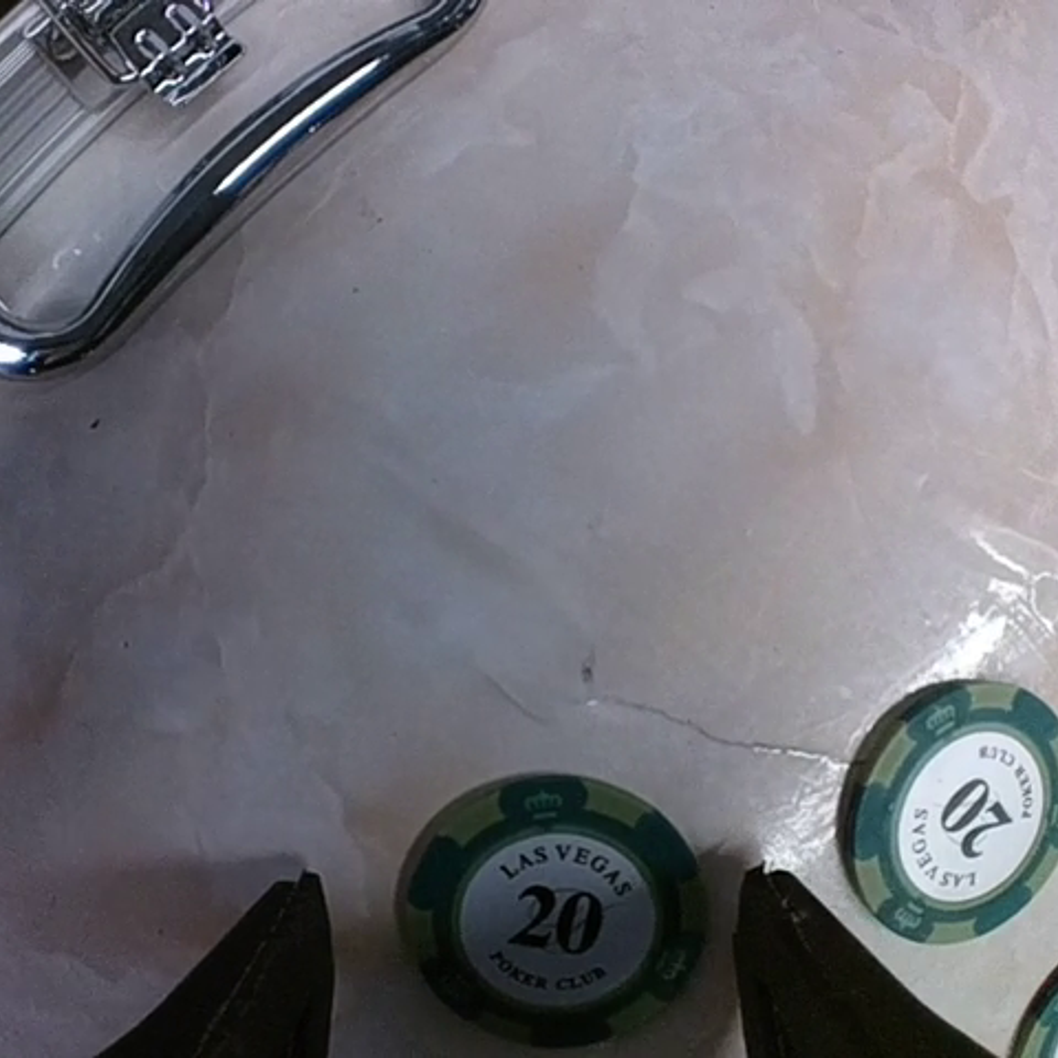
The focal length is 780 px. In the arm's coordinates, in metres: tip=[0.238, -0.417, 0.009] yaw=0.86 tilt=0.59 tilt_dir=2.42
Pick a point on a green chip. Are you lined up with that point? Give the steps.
Green chip: at (552, 898)
Spot straight below the gripper: (532, 915)
Offset right in the image ~ 0.002 m
Offset up in the image ~ 0.002 m
Image right, in the arm's axes = (cos(yaw), sin(yaw)) = (cos(0.86), sin(0.86)) = (0.652, 0.758)
Image up, in the arm's axes = (-sin(yaw), cos(yaw)) = (-0.758, 0.652)
Move = offset right * image right + offset up * image up = 0.002 * (0.652, 0.758) + 0.002 * (-0.758, 0.652) = (0.000, 0.003) m
Target = tip + move = (0.238, -0.417) + (0.000, 0.003) = (0.238, -0.414) m
Length of the move = sqrt(0.000**2 + 0.003**2) = 0.003 m
Lined up (within 0.02 m)? 0.003 < 0.02, so yes
